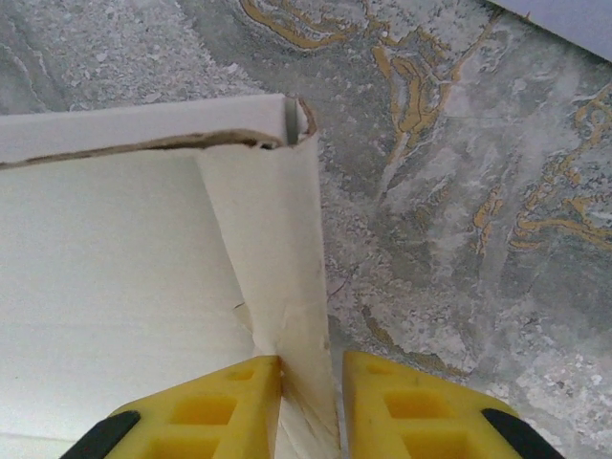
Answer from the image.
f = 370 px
> Along the approach direction, how far is the paper box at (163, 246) past the fingertips?
4.1cm
> Is the gripper's aim off the paper box by no more than 2.7cm?
no
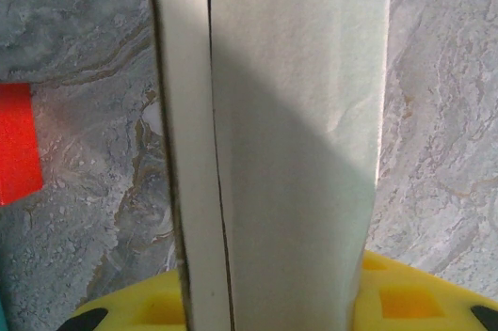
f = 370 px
> Along the approach direction, how far is the small red block past the fingertips?
8.9cm
